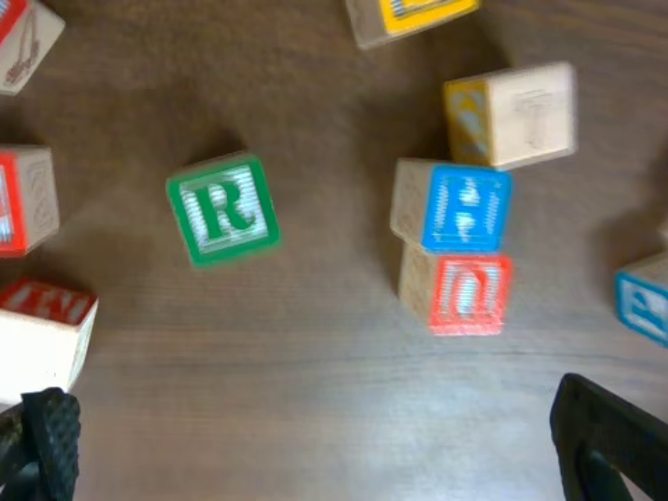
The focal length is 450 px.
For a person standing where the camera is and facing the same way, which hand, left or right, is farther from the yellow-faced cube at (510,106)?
Left.
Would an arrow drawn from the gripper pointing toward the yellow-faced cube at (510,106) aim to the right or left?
Right.
